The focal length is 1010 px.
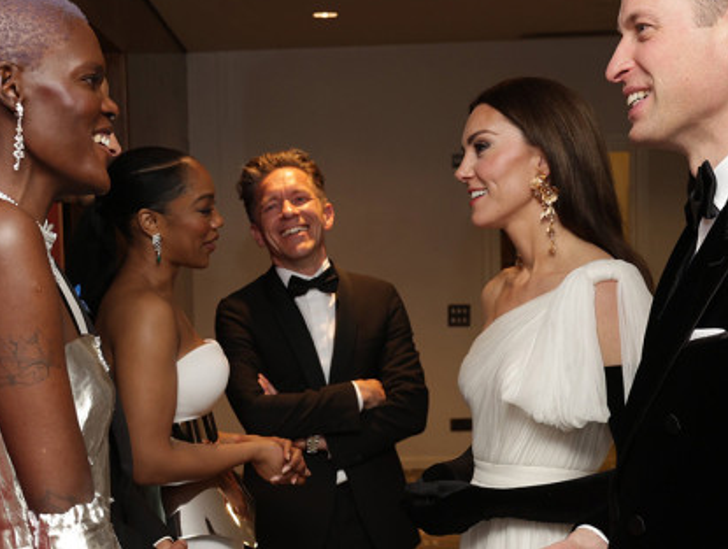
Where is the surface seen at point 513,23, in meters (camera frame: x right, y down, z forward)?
(1.15, -1.93, 7.79)

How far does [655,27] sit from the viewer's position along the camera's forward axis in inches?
52.9

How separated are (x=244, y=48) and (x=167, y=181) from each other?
20.3 ft

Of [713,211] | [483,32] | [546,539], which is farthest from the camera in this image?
[483,32]

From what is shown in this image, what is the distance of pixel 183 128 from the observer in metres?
8.14

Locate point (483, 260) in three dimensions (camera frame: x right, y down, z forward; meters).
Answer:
(1.02, -0.12, 8.65)

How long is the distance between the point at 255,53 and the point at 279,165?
553cm

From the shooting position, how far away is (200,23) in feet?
24.4

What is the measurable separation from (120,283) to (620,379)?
3.92 feet

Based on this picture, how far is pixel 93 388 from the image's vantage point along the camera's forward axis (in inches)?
56.4

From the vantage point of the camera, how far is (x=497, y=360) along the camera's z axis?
7.68 feet

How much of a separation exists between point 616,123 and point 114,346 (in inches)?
274

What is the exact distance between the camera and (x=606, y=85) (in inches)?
337

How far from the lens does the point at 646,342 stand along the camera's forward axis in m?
1.41

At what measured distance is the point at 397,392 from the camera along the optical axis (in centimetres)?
314

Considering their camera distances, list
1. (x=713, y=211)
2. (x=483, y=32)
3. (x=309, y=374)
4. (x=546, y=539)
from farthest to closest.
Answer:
(x=483, y=32), (x=309, y=374), (x=546, y=539), (x=713, y=211)

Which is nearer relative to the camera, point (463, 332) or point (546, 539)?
point (546, 539)

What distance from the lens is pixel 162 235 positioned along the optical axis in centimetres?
257

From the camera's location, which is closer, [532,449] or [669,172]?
[532,449]

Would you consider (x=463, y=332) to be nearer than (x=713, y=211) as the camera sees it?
No

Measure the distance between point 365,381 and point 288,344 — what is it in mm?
278

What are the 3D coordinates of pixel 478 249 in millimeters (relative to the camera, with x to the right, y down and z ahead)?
(976, -210, 8658)

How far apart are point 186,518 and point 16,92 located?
1.32m
